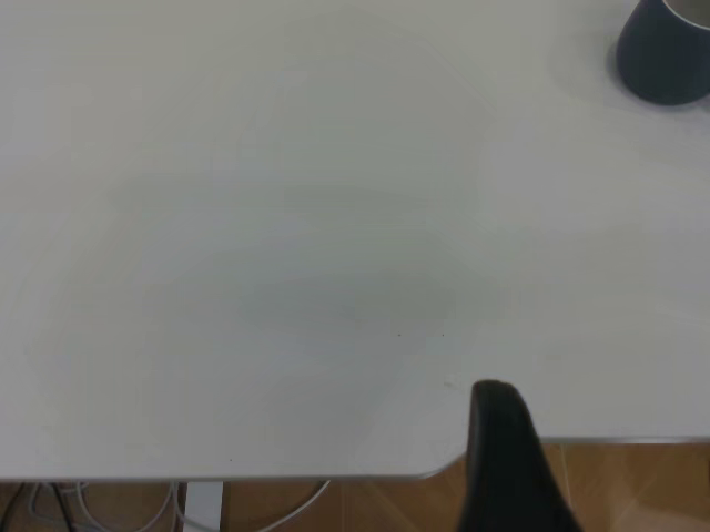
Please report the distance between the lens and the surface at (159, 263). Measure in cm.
50.6
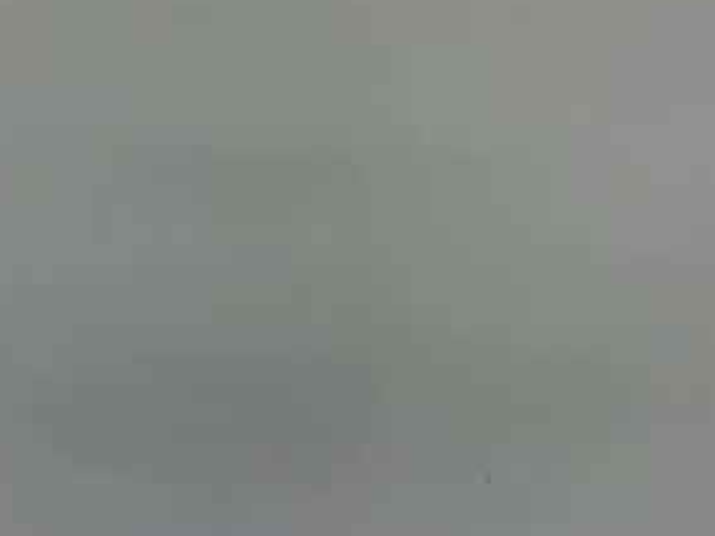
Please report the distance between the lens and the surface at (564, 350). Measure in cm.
51.2
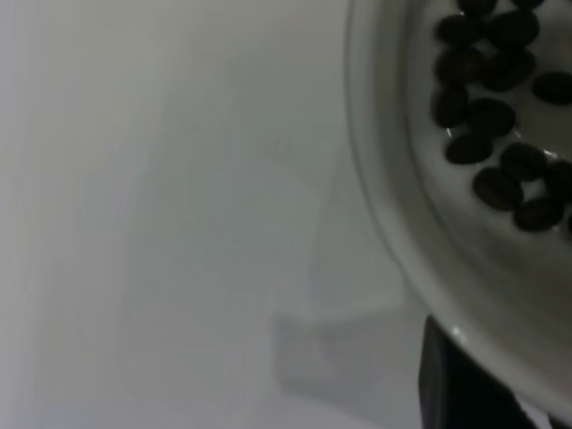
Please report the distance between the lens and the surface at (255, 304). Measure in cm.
18.0
